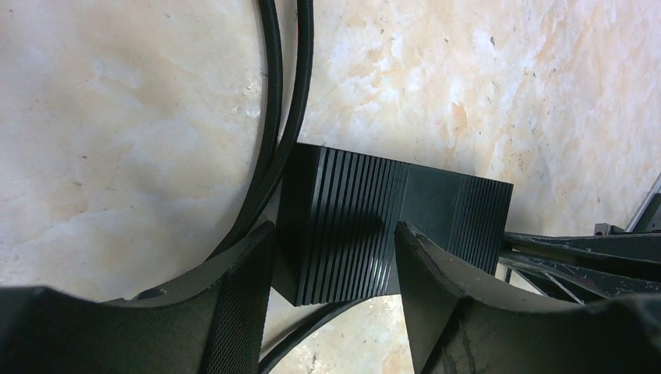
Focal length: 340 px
[request] More than 6 in between the camera and the surface at (491,100)? Yes or no?
[reply] Yes.
[request] Can you estimate how far the surface at (541,106) is from the surface at (491,100)? Give it in inches.
[reply] 2.5 in.
[request] camera to the surface at (56,50) distance pls
Give it in inches.
[reply] 4.1 in.
